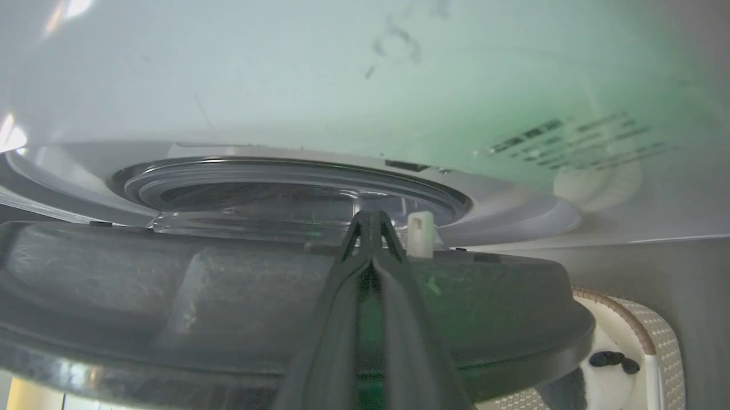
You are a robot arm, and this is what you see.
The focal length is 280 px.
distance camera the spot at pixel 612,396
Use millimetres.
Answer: 330 mm.
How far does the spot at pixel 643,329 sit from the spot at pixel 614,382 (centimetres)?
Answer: 10.7 cm.
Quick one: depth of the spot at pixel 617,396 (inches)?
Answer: 12.9 in.
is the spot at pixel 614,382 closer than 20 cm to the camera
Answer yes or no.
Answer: No.
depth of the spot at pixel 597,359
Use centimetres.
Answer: 34.2 cm.
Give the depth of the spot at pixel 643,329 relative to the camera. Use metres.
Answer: 0.279 m.
